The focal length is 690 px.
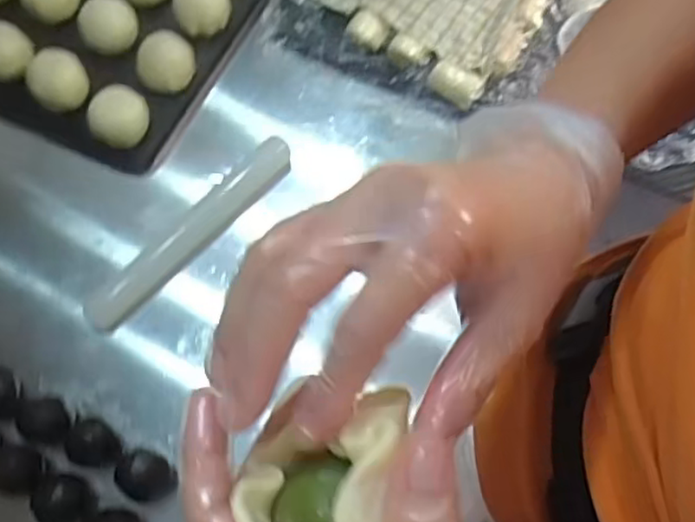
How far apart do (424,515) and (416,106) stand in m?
0.52

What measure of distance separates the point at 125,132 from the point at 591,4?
1.482 feet

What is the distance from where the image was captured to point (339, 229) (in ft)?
0.64

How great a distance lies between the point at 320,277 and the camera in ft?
0.62

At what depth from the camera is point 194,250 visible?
0.60m

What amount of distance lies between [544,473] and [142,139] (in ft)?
1.50

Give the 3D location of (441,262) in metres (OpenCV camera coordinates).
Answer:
(0.025, 0.001, 0.188)

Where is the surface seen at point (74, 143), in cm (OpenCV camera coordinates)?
(-25.0, -10.5, 62.8)

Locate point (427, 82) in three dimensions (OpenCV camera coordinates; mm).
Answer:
(72, -161, 644)

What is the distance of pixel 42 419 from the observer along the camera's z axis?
507mm

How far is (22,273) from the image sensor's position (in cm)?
166.6

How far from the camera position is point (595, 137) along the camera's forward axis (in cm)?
25.1

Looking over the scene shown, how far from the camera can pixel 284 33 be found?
0.67 metres

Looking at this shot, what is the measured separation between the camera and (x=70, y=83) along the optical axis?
2.083 feet

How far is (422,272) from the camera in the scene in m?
0.19

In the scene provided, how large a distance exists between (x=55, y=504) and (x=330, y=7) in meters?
0.51

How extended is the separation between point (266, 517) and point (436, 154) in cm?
49.9
